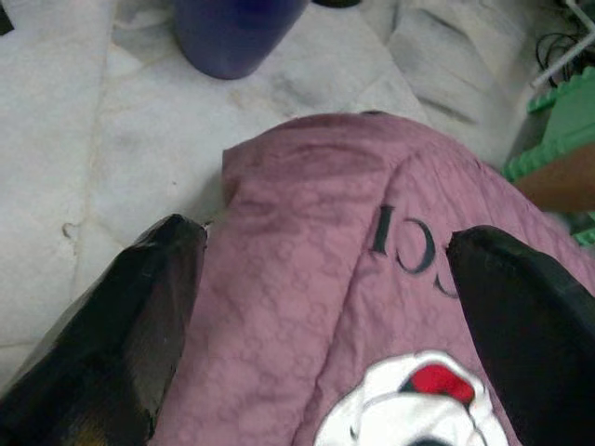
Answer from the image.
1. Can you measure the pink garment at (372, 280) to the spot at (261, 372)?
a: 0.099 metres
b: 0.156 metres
a
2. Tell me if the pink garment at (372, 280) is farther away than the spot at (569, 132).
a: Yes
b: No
b
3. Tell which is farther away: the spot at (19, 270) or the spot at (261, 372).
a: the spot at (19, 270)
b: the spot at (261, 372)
a
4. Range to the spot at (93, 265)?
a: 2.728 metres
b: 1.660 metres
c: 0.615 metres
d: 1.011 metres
c
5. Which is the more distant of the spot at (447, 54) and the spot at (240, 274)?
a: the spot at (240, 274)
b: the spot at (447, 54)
b
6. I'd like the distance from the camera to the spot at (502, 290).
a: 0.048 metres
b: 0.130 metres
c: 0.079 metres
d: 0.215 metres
c
